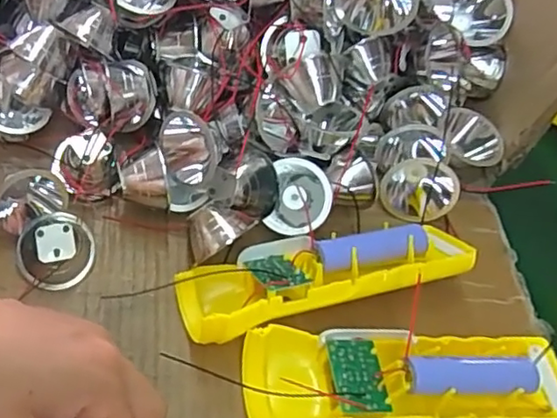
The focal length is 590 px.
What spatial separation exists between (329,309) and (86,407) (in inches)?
5.63

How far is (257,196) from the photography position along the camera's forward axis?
33.9 cm

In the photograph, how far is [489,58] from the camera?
39.4cm

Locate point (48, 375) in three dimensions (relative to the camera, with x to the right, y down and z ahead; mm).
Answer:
(-84, 61, 208)

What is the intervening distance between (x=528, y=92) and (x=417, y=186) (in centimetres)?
8.2

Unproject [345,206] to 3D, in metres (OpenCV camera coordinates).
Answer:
(0.039, -0.002, 0.371)

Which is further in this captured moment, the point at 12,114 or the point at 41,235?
the point at 12,114

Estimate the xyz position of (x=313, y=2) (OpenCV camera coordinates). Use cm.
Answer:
(1.9, -11.5, 32.6)

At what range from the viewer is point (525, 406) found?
31.9 cm

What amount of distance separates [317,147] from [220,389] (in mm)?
143

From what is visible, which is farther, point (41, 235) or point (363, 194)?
point (363, 194)

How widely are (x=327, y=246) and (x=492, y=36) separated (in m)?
0.175

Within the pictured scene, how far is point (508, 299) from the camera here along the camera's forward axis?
365 mm

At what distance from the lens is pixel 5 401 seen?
0.201 m

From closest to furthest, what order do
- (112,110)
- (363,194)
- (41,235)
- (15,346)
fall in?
(15,346)
(41,235)
(112,110)
(363,194)

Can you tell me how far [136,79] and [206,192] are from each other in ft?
0.254

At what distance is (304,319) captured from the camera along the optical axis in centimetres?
31.6

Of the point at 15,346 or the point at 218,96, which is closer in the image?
the point at 15,346

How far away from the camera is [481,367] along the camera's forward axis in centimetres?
30.9

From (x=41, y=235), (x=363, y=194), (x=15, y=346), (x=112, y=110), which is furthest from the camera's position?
(x=363, y=194)

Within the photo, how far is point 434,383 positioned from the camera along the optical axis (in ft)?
0.991

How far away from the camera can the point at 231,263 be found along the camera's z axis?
1.077 ft

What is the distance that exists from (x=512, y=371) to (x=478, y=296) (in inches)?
2.28
